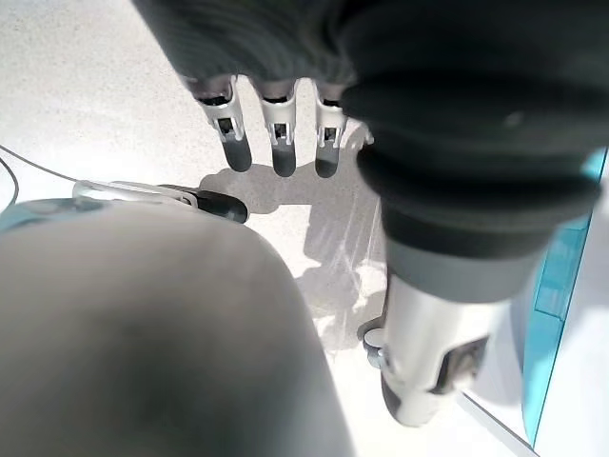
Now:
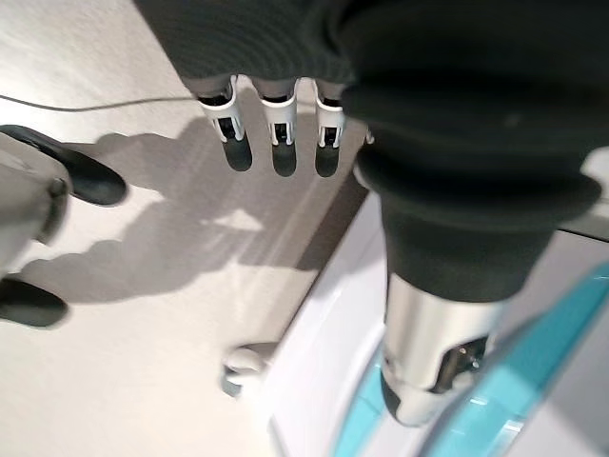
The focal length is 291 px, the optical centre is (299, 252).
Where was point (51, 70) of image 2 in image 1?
[180, 153]
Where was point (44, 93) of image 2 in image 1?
[180, 172]
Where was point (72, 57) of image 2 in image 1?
[190, 137]
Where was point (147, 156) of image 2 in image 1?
[260, 190]
